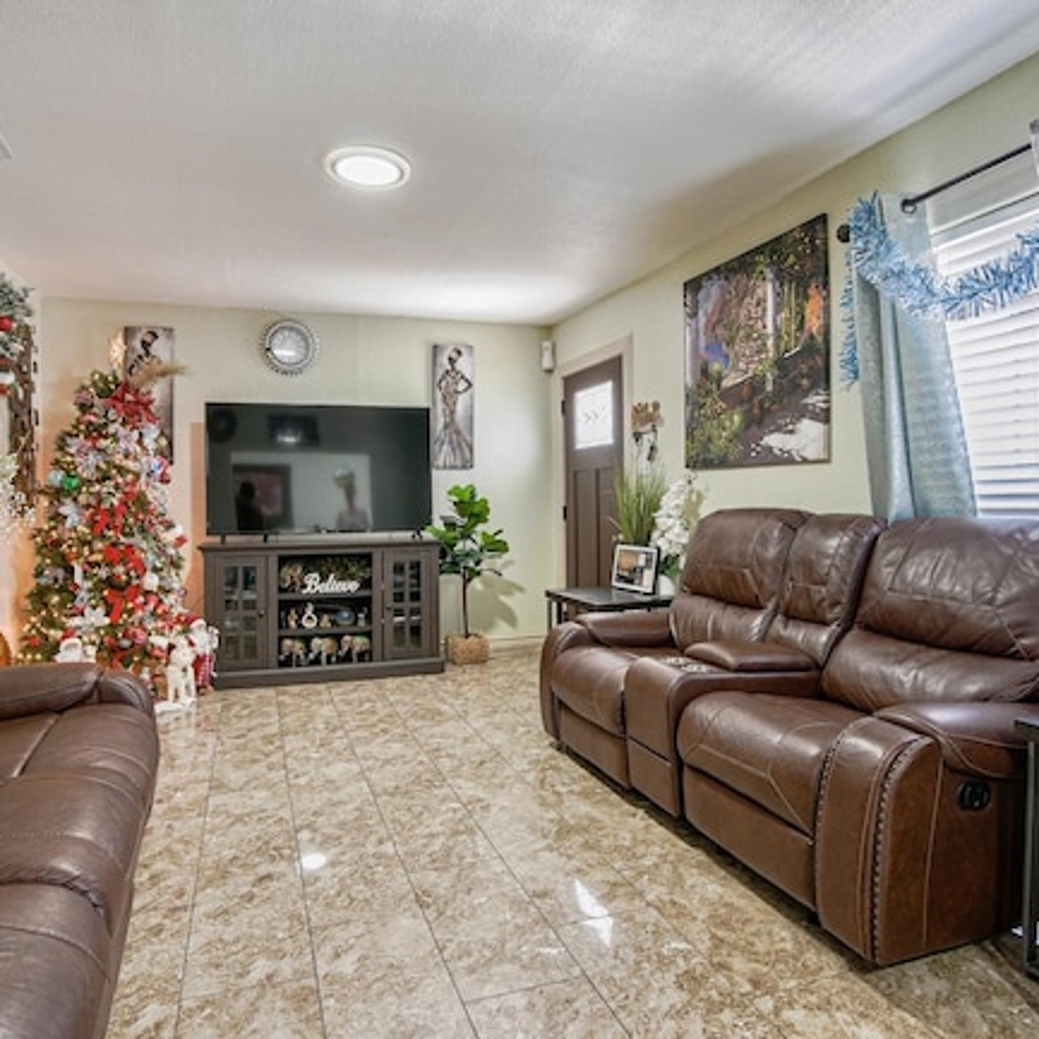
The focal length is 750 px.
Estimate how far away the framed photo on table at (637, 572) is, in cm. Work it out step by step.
Edges: (634, 544), (634, 593)
Actual size ≈ 27.8 cm
Size in the image = 593 - 544 = 49 px
Depth = focal length * actual size / size in the image = 750 * 27.8 / 49 = 425.5 cm
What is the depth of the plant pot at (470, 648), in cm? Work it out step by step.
Edges: (445, 650), (489, 650)
Actual size ≈ 31.8 cm
Size in the image = 489 - 445 = 44 px
Depth = focal length * actual size / size in the image = 750 * 31.8 / 44 = 542.0 cm
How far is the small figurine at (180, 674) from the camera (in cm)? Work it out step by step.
Edges: (180, 639), (181, 708)
Actual size ≈ 39.2 cm
Size in the image = sqrt((181 - 180)^2 + (708 - 639)^2) = 69 px
Depth = focal length * actual size / size in the image = 750 * 39.2 / 69 = 426.1 cm
